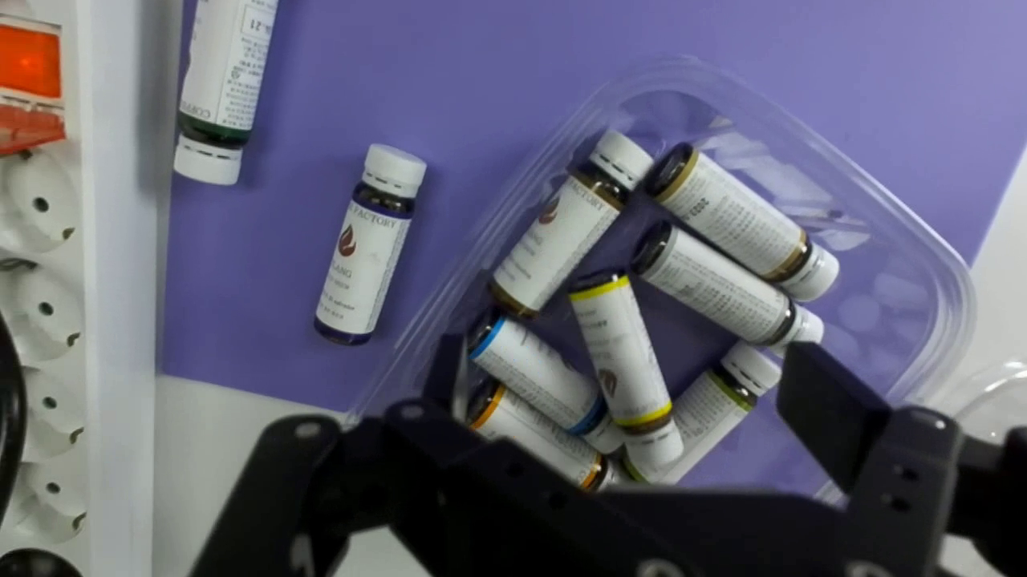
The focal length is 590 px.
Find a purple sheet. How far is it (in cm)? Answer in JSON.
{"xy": [322, 49], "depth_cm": 22.2}
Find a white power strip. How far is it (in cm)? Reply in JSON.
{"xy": [121, 321], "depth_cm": 23.3}
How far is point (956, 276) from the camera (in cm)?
24.5
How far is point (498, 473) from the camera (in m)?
0.091
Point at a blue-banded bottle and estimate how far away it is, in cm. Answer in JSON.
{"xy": [365, 248], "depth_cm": 22.2}
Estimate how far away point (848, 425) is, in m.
0.129
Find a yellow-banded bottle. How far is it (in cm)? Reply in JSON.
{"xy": [622, 353], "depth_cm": 21.9}
